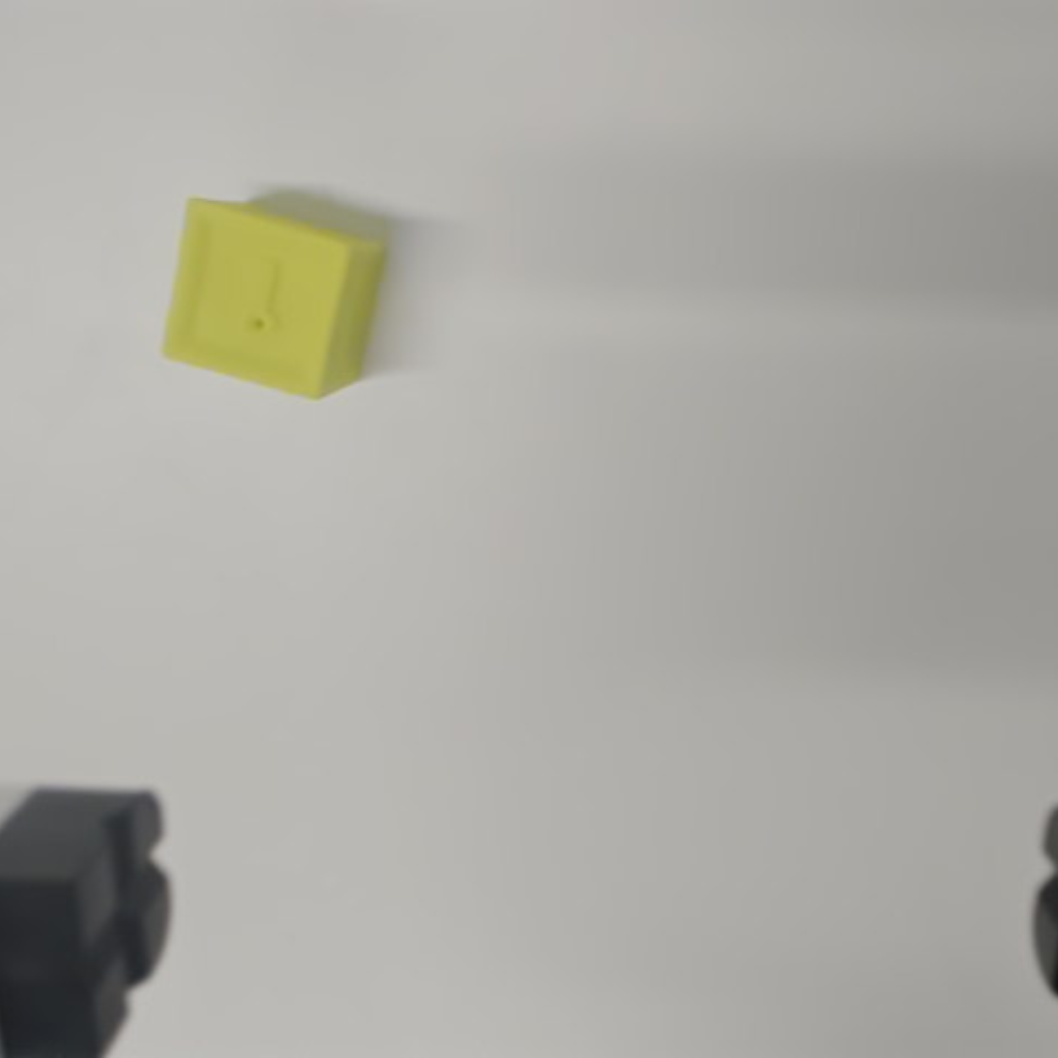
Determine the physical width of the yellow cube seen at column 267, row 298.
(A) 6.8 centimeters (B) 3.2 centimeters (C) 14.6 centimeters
A
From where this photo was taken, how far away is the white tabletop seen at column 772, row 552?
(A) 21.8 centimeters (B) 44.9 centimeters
B
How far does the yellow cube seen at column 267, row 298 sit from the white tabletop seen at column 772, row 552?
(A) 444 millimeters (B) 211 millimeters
B
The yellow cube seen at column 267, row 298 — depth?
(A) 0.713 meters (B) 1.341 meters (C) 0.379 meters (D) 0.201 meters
C
